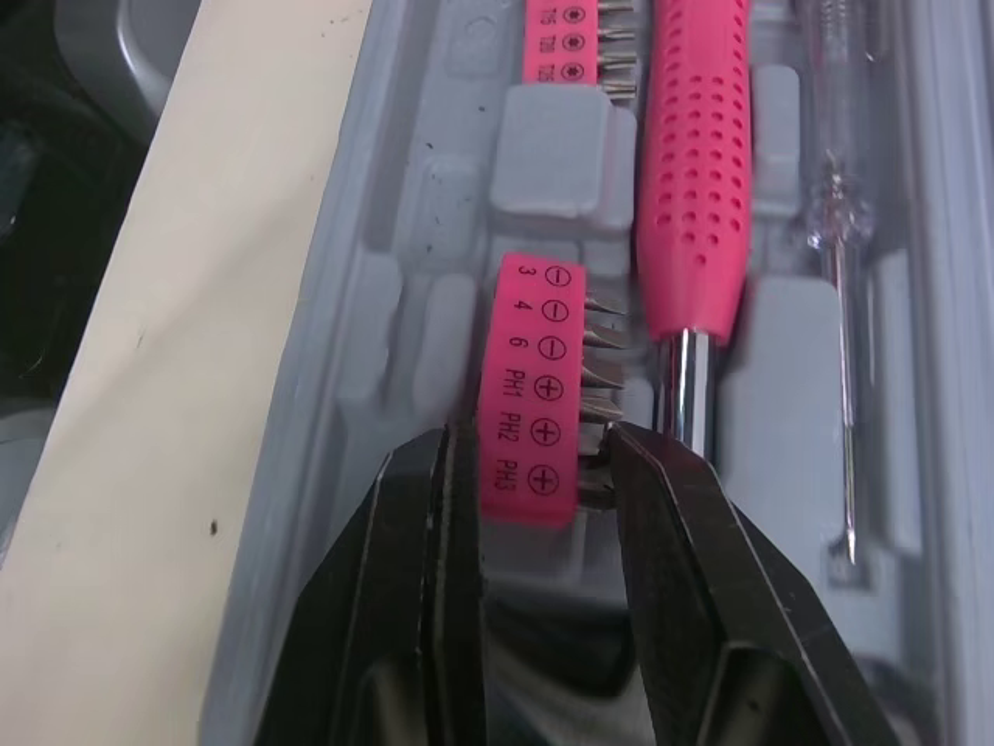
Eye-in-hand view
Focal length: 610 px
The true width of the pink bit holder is 0.017 m.
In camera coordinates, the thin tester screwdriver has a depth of 0.121 m.
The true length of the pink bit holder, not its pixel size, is 0.047 m.
